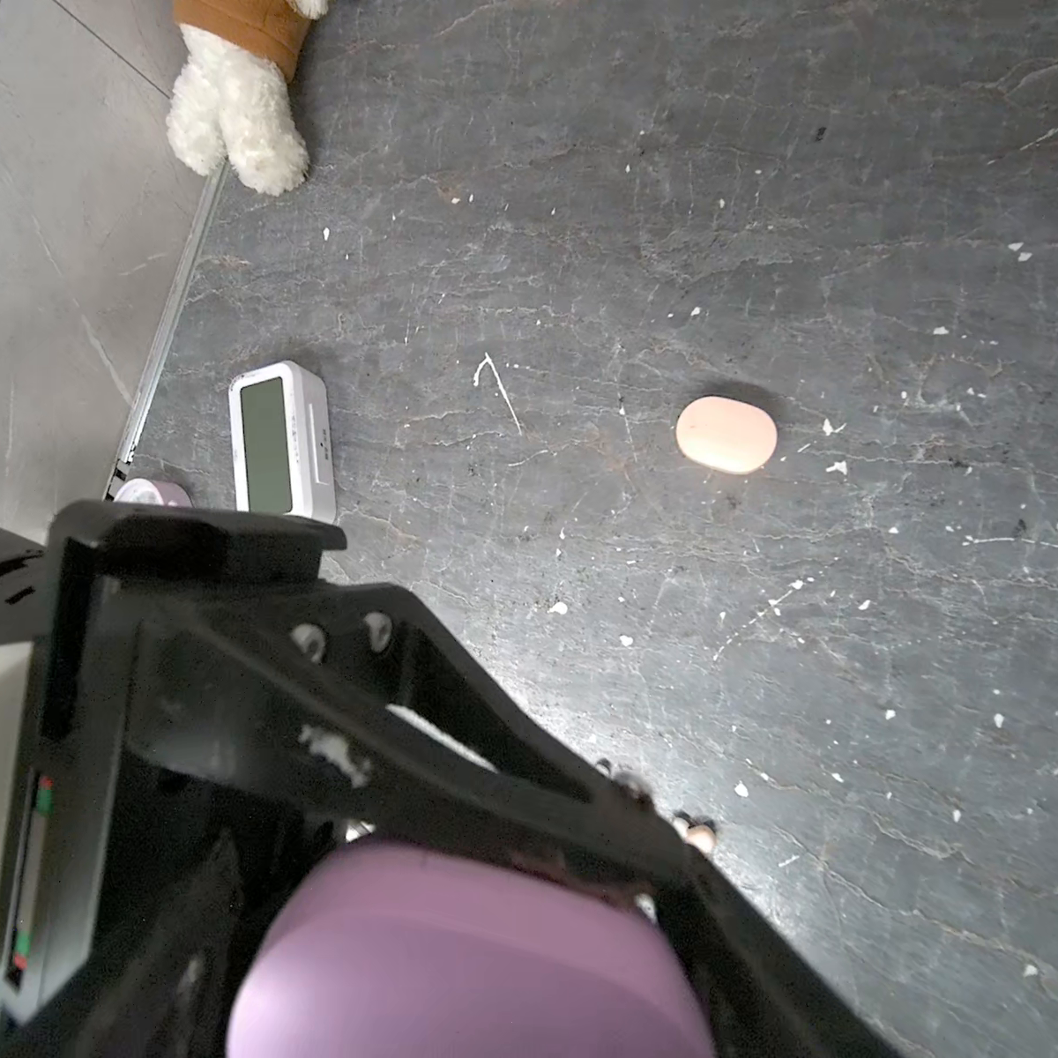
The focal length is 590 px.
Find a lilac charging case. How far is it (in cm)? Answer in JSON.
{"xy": [463, 953], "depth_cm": 6.9}
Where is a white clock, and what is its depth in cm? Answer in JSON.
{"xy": [279, 439], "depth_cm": 50.0}
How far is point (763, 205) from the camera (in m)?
0.395
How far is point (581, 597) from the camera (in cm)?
43.6
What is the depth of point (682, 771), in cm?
40.3
